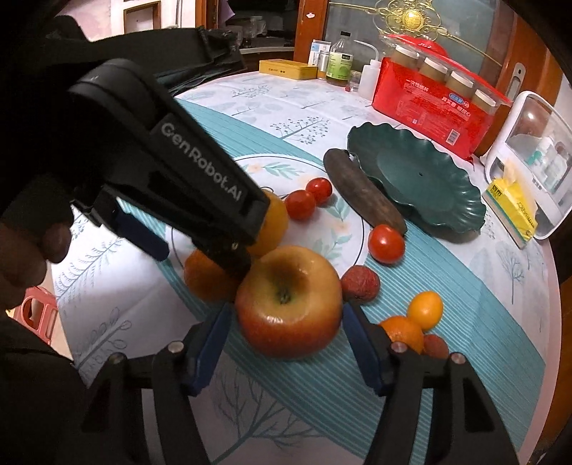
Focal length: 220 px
Find the true width of the apple. Answer in cm.
=> about 6.0 cm
Is it the dark green scalloped plate or the apple that's closer to the camera?
=> the apple
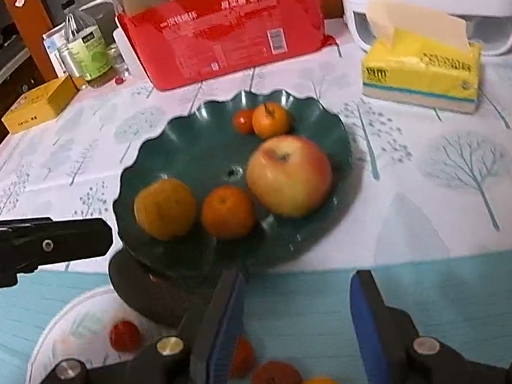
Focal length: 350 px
Is it the brown wrinkled fruit near column 274, row 381 or the red tomato near column 125, row 338 that's closer to the camera?
=> the brown wrinkled fruit
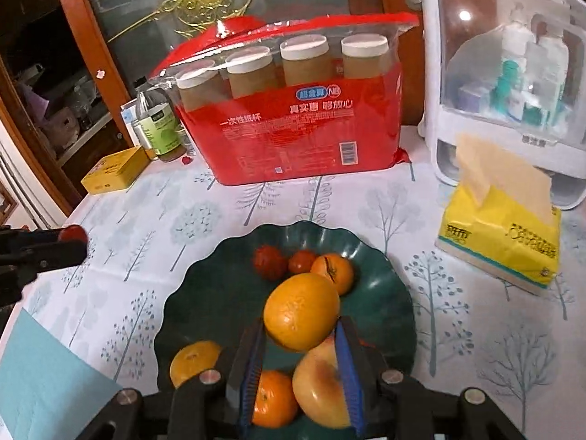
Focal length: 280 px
Is it the apple near column 317, row 382 or the large yellow fruit near column 302, row 310 that's closer to the camera?
=> the large yellow fruit
